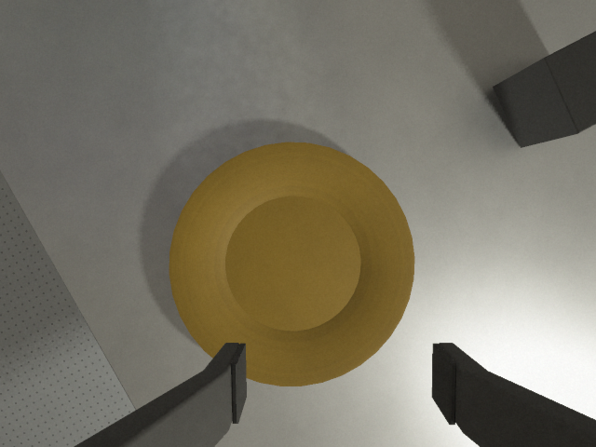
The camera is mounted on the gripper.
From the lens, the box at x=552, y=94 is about 0.270 m away.
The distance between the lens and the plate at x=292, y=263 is 0.317 m.
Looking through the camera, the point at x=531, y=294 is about 0.336 m away.
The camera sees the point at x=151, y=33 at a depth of 0.305 m.
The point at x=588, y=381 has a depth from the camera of 0.343 m.
